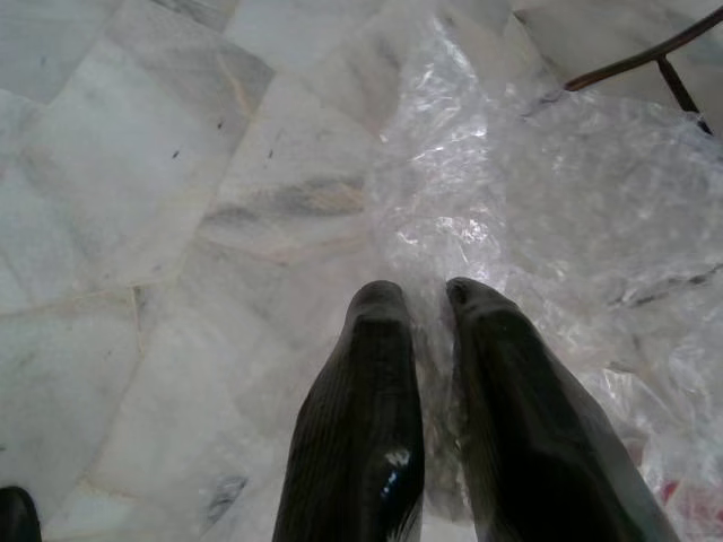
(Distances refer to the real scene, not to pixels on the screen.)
The Euclidean distance from the spot at pixel x=432, y=166 to the spot at pixel x=51, y=44 measures 1.017 m.
In this photo, of the spot at pixel x=210, y=509 and the spot at pixel x=432, y=166, the more distant one is the spot at pixel x=210, y=509.
The depth of the spot at pixel x=51, y=44 is 0.853 m.
Of the spot at pixel x=32, y=492 and the spot at pixel x=228, y=72, the one farther from the camera is the spot at pixel x=228, y=72.
The straight-line distance between the spot at pixel x=456, y=230 and the spot at pixel x=210, y=509 is 0.695 m.
Between the spot at pixel x=456, y=230 and the spot at pixel x=232, y=250, the one lying at greater depth is the spot at pixel x=232, y=250.
The direct distance between the spot at pixel x=232, y=250 and the spot at pixel x=228, y=72 works out to 0.357 m.
